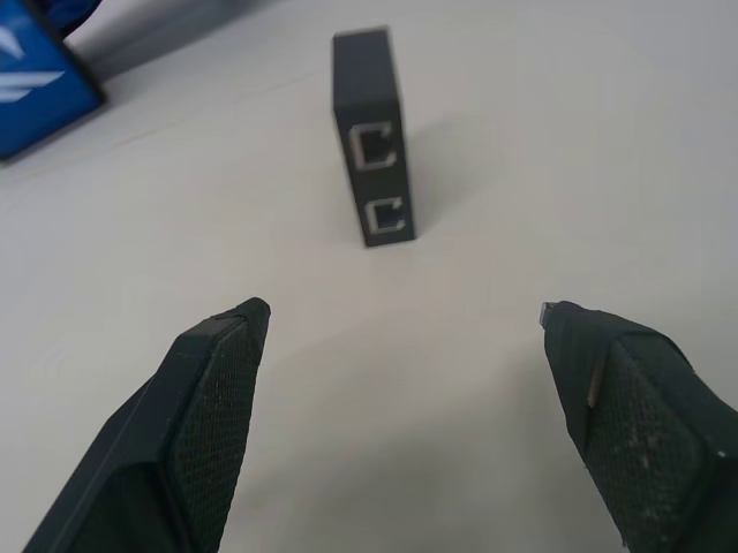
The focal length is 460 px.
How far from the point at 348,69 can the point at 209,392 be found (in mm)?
105

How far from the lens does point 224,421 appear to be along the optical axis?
7.4 cm

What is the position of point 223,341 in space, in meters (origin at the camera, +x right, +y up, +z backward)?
(-0.024, -0.010, -0.075)

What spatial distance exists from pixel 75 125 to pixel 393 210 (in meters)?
0.247

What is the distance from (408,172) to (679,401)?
0.320 feet

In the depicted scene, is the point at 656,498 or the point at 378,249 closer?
the point at 656,498

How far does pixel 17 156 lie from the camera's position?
27.8 centimetres

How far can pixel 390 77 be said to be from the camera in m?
0.129

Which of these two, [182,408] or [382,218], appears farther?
[382,218]

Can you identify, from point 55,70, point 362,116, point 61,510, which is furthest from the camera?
point 55,70

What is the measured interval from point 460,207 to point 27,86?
0.852 ft

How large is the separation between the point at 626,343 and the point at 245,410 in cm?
6.7

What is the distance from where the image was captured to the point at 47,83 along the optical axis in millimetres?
260

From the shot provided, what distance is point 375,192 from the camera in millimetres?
144

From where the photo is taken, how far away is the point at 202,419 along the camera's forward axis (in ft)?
0.215

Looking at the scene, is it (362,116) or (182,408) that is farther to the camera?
(362,116)

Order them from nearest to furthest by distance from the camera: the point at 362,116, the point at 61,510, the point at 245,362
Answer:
the point at 61,510 → the point at 245,362 → the point at 362,116

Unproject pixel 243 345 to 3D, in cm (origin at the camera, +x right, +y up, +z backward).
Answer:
(-2.3, -1.2, -8.6)

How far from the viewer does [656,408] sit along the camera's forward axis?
0.062m

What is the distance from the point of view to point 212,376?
7.0 centimetres

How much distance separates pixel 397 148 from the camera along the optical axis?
13.4 cm

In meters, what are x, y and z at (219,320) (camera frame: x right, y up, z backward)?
(-0.028, -0.008, -0.085)

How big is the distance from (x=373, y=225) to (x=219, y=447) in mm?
96
